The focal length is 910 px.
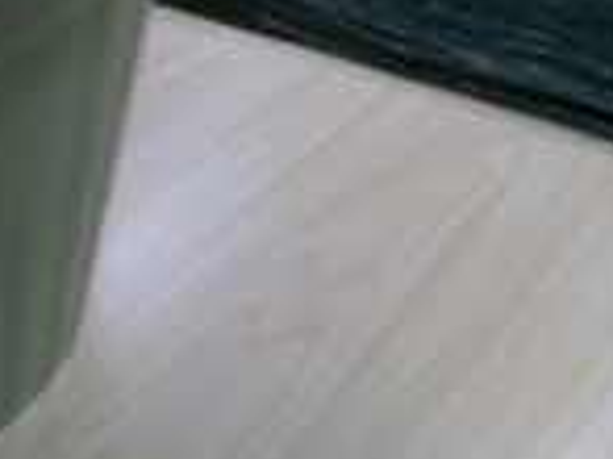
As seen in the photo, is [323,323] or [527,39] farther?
[527,39]

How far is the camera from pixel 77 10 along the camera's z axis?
0.158 m

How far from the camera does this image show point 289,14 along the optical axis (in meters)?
0.431

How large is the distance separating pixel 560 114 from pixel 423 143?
0.214 feet

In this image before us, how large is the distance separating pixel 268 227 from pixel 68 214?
14.2cm

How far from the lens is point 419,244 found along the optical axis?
0.363 meters

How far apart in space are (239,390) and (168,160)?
0.107 m

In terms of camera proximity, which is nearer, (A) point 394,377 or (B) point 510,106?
(A) point 394,377

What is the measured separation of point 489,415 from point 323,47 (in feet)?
0.612

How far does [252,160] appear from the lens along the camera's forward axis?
1.226 feet

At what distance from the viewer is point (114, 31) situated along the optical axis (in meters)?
0.180

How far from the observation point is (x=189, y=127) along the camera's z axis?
37.8 cm

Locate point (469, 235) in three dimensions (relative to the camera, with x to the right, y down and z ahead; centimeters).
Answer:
(6.1, 0.3, 37.2)

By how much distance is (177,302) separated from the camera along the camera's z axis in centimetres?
32.1

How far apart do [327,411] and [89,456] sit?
0.265ft

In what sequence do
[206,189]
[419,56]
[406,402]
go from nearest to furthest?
1. [406,402]
2. [206,189]
3. [419,56]

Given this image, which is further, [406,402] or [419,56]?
[419,56]

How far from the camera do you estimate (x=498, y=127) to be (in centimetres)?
41.6

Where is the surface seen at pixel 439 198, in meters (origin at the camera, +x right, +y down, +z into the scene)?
(0.051, -0.012, 0.382)

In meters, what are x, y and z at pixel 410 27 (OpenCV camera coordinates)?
(0.045, -0.092, 0.436)

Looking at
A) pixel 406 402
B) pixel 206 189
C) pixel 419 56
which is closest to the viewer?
pixel 406 402

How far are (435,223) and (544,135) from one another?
0.078 m

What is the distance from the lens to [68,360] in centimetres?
29.6
